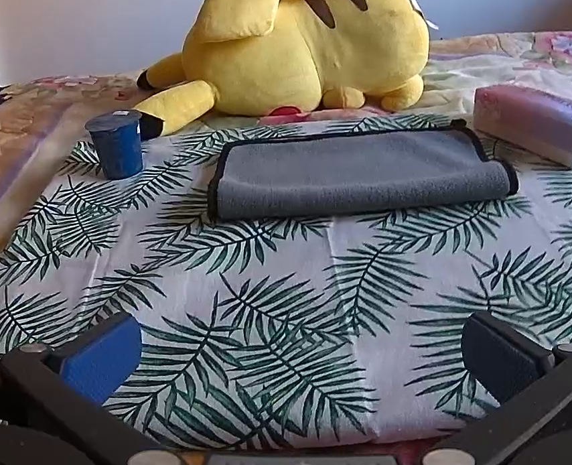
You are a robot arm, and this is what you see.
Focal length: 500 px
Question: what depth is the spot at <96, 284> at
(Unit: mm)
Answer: Close to 393 mm.

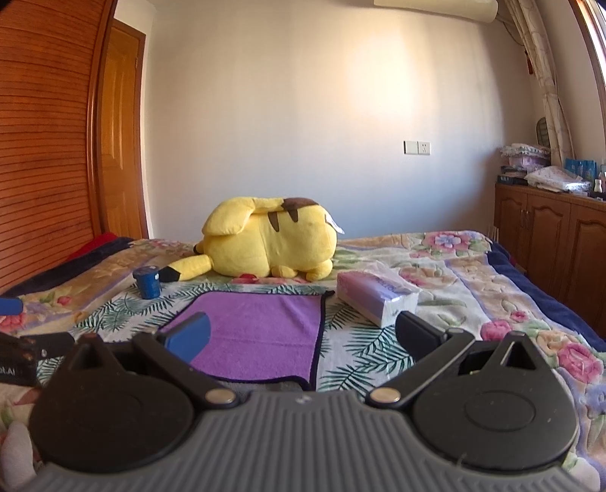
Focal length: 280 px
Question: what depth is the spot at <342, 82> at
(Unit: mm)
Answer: Close to 1526 mm.

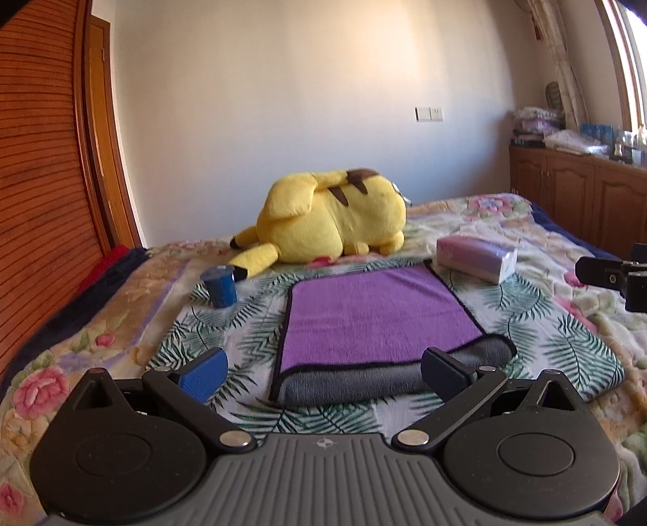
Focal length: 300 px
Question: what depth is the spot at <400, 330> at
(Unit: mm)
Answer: Close to 417 mm.

